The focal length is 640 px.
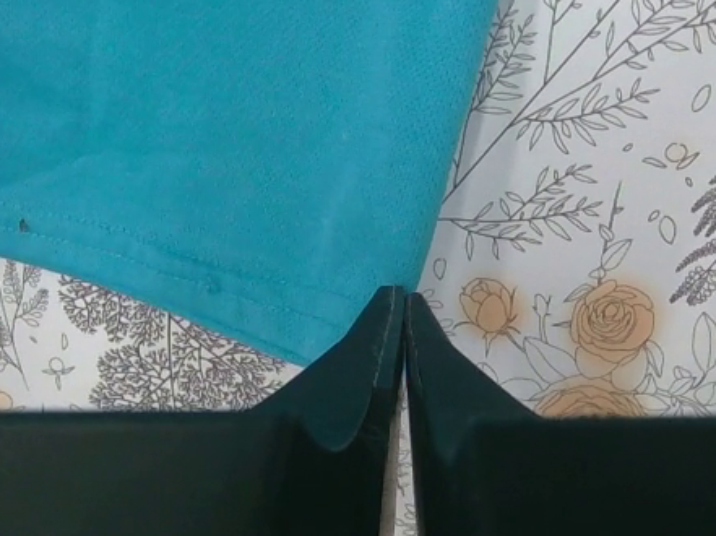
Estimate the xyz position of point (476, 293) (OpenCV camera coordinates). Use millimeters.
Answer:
(38, 8, 204)

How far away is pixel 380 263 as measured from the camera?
19.9 centimetres

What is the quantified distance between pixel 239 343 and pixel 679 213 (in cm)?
14.9

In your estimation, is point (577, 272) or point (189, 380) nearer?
point (577, 272)

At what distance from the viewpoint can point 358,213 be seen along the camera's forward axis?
0.195 m

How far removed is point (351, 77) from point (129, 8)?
7.0 cm

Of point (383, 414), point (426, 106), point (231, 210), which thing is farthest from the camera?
point (231, 210)

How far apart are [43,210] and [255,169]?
0.076 m

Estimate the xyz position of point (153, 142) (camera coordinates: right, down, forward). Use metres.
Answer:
(-0.064, -0.040, 0.202)

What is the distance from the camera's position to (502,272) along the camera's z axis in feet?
0.655

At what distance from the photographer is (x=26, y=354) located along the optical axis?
0.796 feet

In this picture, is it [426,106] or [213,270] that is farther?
[213,270]

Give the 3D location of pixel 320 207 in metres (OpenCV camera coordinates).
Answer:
(-0.011, -0.019, 0.197)

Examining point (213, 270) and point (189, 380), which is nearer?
point (213, 270)

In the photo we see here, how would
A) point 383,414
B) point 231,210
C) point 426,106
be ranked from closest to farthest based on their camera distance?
point 383,414
point 426,106
point 231,210

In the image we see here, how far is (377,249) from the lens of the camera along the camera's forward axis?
19.7cm

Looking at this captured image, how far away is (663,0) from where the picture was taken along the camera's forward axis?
163 mm

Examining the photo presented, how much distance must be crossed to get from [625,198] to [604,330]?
44 mm

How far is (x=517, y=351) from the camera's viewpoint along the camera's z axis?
0.209 meters

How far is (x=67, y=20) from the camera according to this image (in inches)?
7.60

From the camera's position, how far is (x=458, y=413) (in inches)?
3.10

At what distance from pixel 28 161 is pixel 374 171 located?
0.115 meters

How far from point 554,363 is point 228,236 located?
114 millimetres
